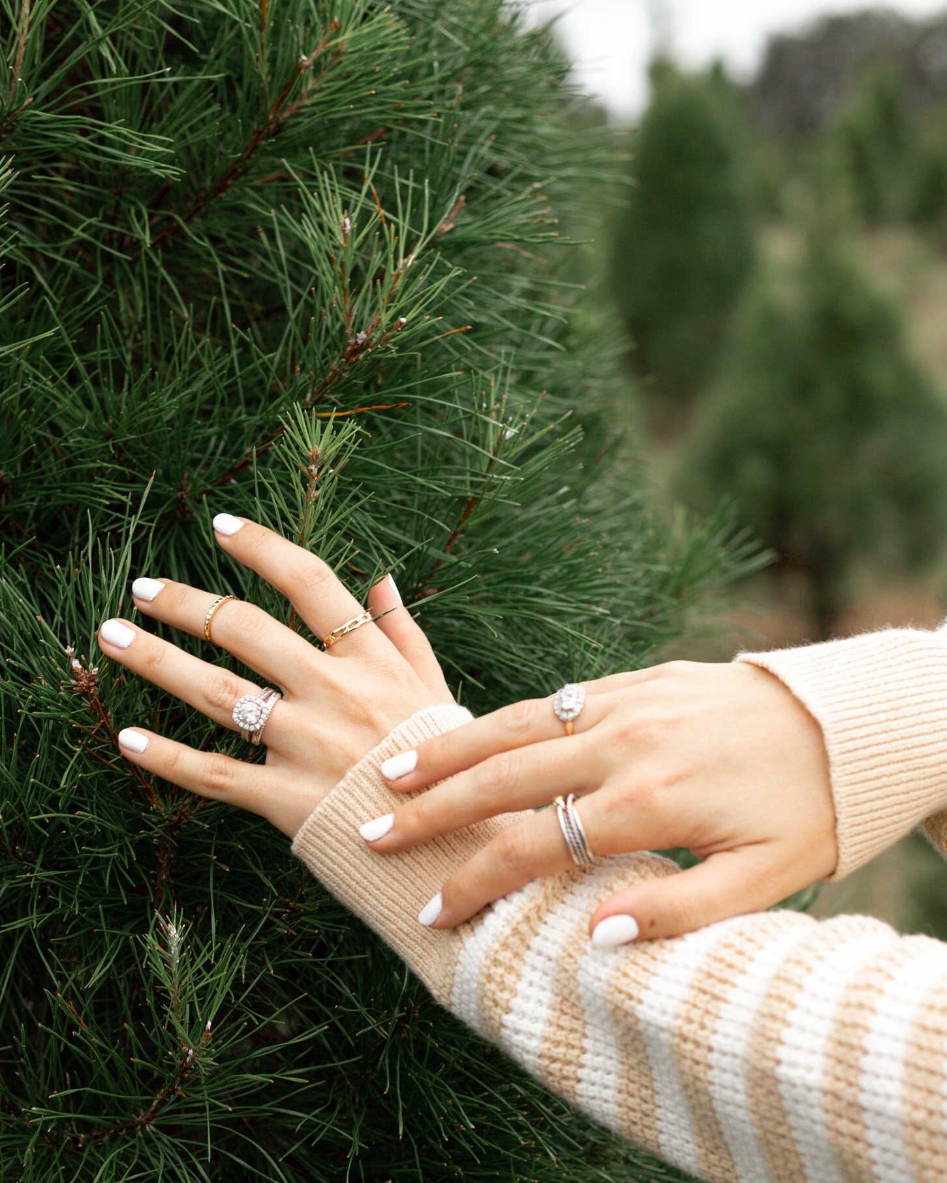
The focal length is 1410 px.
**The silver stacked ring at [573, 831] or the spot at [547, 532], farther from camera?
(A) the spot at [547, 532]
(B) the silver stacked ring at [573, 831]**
(A)

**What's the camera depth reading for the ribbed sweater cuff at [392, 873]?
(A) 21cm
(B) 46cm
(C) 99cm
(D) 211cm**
(B)

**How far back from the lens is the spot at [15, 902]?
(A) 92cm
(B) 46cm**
(B)

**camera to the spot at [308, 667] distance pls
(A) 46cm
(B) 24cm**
(A)

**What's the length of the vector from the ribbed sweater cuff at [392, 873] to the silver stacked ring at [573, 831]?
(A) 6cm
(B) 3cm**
(A)

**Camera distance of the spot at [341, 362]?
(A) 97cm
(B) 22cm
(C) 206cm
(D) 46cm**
(D)

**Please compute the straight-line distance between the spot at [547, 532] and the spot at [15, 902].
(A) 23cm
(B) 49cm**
(A)

